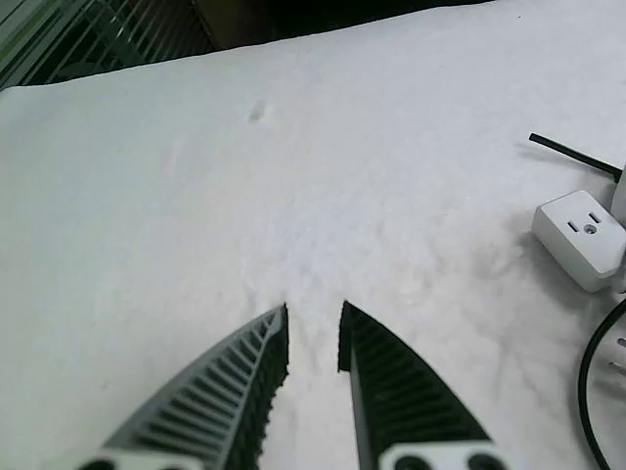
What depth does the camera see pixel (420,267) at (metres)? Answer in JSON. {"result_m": 0.232}
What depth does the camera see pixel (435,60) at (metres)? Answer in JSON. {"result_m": 0.312}
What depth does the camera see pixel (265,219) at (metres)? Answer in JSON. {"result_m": 0.270}
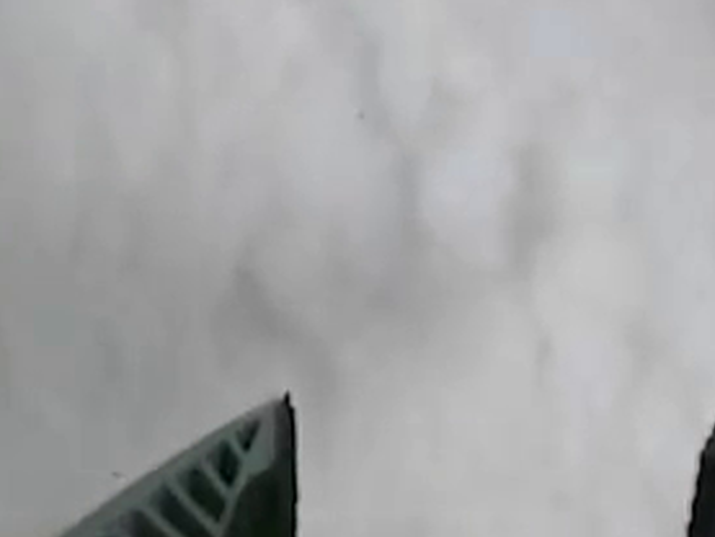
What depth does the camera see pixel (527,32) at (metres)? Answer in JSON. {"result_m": 0.156}
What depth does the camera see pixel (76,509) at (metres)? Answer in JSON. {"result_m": 0.159}
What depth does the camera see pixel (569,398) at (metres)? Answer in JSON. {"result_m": 0.156}
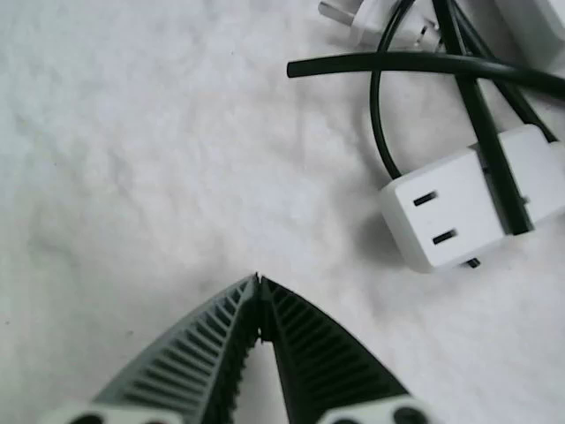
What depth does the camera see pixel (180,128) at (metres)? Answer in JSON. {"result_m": 0.142}
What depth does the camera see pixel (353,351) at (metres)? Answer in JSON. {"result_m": 0.094}
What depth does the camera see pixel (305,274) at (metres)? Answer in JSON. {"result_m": 0.131}
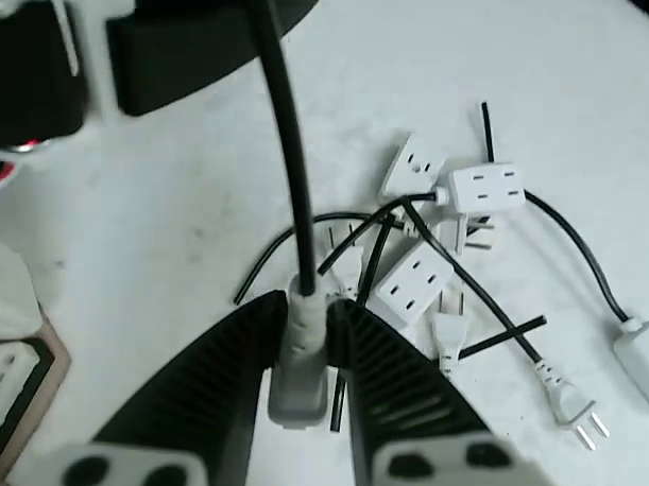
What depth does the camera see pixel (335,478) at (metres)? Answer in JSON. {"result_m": 0.250}
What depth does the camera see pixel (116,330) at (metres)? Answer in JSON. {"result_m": 0.263}
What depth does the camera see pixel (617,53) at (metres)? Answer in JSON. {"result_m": 0.403}
